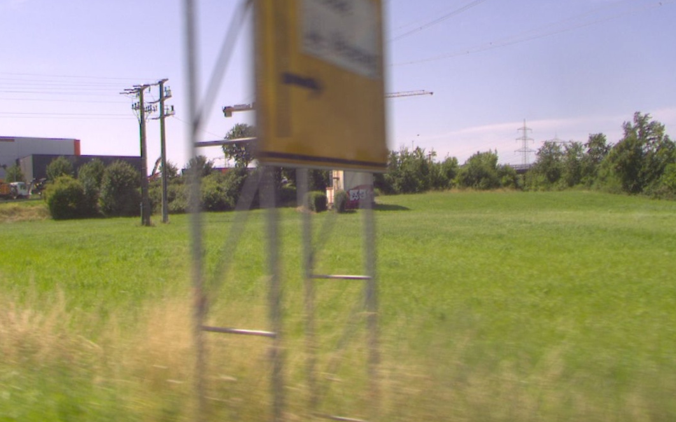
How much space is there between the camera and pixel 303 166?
3475 millimetres

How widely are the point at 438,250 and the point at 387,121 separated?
25.3m

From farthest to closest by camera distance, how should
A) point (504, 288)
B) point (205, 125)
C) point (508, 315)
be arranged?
1. point (504, 288)
2. point (508, 315)
3. point (205, 125)

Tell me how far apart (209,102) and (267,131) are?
473mm

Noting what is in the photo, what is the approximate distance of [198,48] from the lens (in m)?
3.47

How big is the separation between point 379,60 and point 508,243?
2621 centimetres

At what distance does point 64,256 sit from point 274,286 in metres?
14.6

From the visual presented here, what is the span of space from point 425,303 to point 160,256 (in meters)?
16.3

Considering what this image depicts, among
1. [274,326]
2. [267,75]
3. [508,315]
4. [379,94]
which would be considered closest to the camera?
[267,75]

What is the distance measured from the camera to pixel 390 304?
14.9 meters

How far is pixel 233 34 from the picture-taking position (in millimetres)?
3330

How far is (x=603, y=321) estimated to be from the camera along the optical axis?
1297 centimetres

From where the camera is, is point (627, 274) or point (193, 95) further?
point (627, 274)

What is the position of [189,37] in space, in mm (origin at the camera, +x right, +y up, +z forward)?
(-827, 932, 3426)

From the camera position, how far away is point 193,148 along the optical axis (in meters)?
3.41

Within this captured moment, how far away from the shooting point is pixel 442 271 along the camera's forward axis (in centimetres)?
2130

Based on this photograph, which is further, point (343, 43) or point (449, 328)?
point (449, 328)

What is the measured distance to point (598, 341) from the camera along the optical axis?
11.3 m

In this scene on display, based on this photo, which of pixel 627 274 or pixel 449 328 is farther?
pixel 627 274

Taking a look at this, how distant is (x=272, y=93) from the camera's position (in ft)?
10.2

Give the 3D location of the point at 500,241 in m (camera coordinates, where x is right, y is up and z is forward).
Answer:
(8.15, -1.48, 32.11)

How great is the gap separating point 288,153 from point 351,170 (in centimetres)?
86

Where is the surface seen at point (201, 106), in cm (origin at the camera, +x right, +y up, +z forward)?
(-72, 53, 326)
